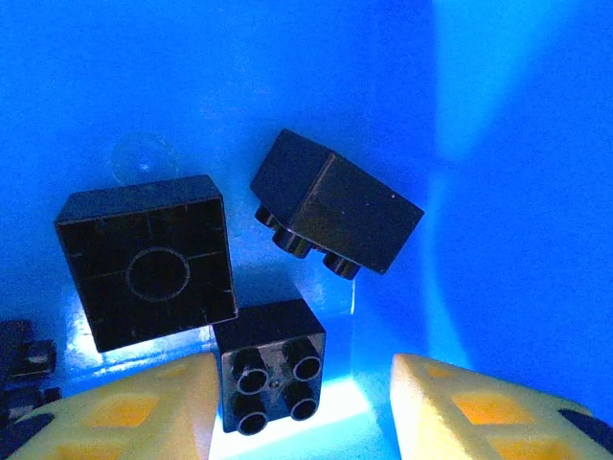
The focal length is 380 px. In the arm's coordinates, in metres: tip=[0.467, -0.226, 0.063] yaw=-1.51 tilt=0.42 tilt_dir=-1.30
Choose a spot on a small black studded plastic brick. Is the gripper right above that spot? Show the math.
Small black studded plastic brick: pixel (273, 369)
Spot straight below the gripper: (282, 339)
Gap right in the picture: about -0.003 m
Gap up in the picture: about -0.010 m
Picture right, in the arm's axes = (cos(yaw), sin(yaw)) = (cos(-1.51), sin(-1.51)) = (0.061, -0.998)
Picture up, in the arm's axes = (-sin(yaw), cos(yaw)) = (0.998, 0.061)
Move = gap right * picture right + gap up * picture up = -0.003 * (0.061, -0.998) + (-0.010) * (0.998, 0.061) = (-0.010, 0.002) m
New position = tip + move = (0.467, -0.226) + (-0.010, 0.002) = (0.457, -0.224) m
Distance to move = sqrt((-0.010)^2 + 0.002^2) = 0.010 m
Lined up (within 0.02 m)? 0.010 < 0.02, so yes
